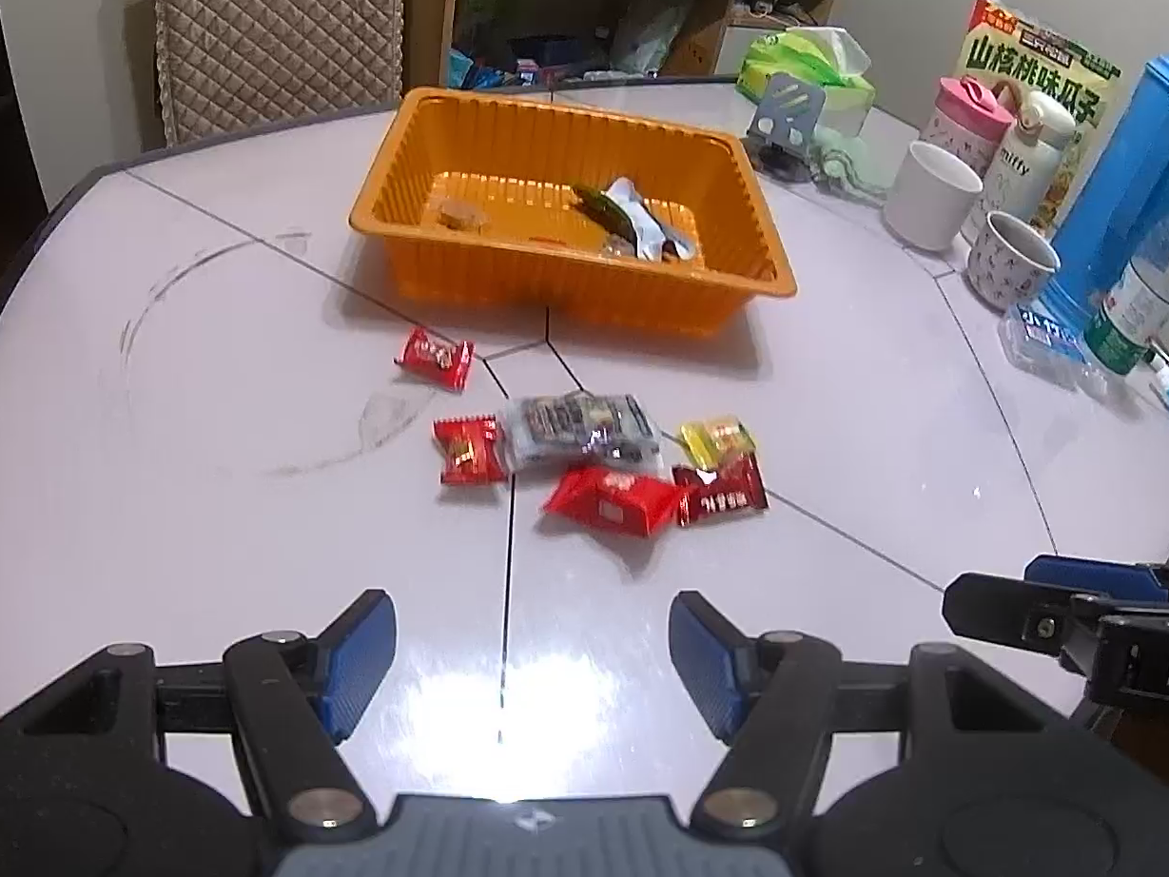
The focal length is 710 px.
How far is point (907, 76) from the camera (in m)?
1.206
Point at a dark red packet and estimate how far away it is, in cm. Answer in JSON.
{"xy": [720, 496], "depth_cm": 37.7}
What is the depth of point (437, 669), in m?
0.310
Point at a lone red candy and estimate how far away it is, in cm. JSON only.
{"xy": [438, 356], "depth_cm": 40.8}
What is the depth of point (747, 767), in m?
0.066
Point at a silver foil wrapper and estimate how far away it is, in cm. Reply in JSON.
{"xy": [642, 222], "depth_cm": 50.8}
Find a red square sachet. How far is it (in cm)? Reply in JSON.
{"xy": [469, 447], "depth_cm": 36.5}
